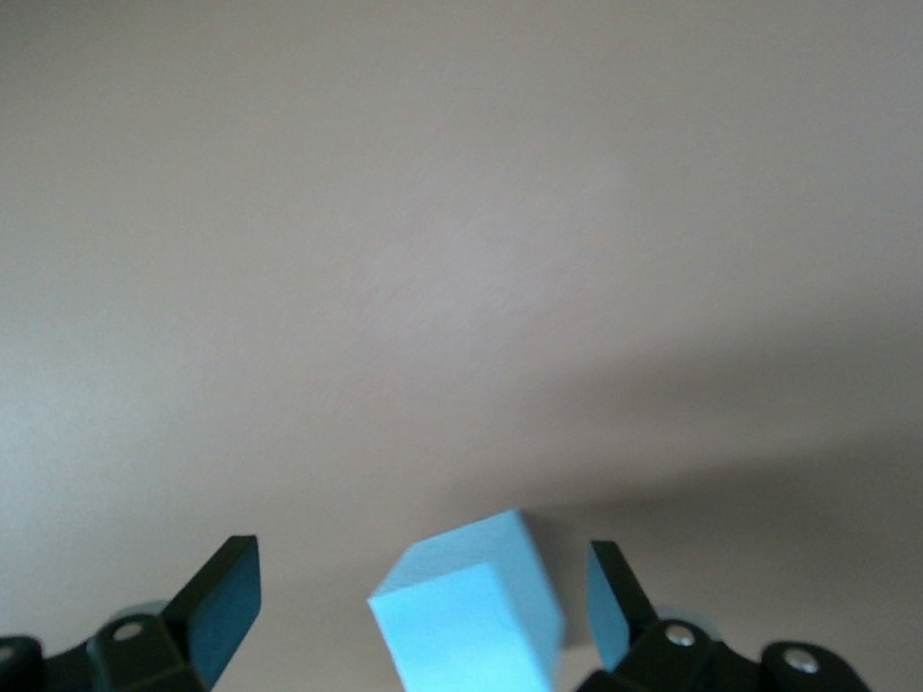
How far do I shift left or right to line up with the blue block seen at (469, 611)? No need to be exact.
right 13 mm

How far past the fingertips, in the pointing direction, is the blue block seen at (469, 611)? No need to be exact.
39 mm

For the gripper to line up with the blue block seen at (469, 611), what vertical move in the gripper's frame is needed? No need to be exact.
down 44 mm

